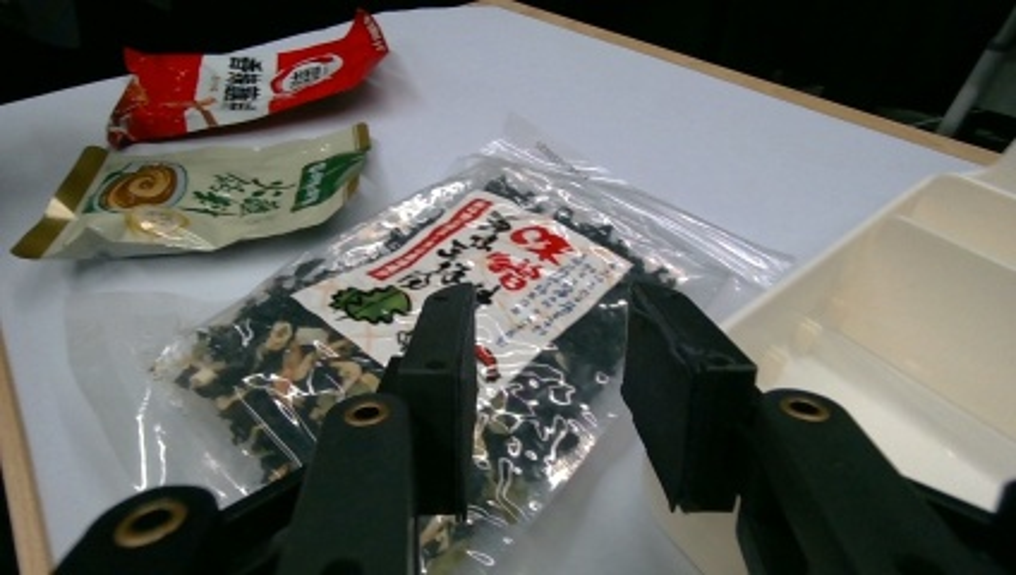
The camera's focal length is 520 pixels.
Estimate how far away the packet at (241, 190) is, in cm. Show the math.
True span ≈ 16.6 cm
Edges: (50, 207), (355, 180)
Apparent span = √((355 - 50)² + (207 - 180)²) = 306 px
Distance from the camera = focal length × true span / apparent span = 520 × 16.6 / 306 = 28.2 cm
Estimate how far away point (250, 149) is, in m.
0.365
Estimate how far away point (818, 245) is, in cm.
28.4
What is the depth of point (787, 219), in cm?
30.1
